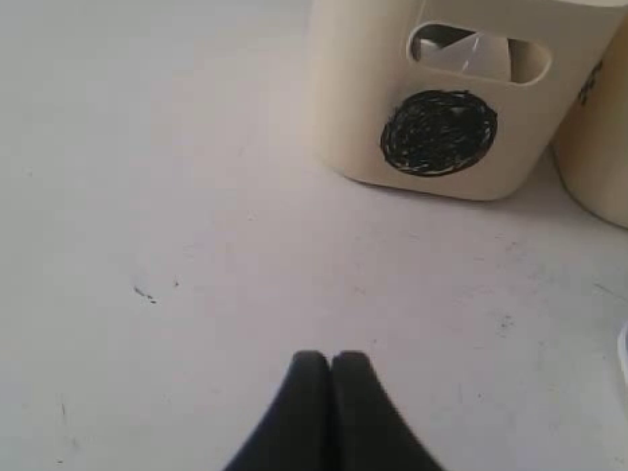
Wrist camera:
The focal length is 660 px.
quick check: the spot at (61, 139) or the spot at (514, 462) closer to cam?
spot at (514, 462)
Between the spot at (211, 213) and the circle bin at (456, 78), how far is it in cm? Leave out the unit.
15.4
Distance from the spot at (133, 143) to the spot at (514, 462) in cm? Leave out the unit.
27.7
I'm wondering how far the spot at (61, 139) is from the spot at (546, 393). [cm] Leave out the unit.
30.0
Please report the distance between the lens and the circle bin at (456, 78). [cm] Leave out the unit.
36.0
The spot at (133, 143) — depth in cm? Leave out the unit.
40.6
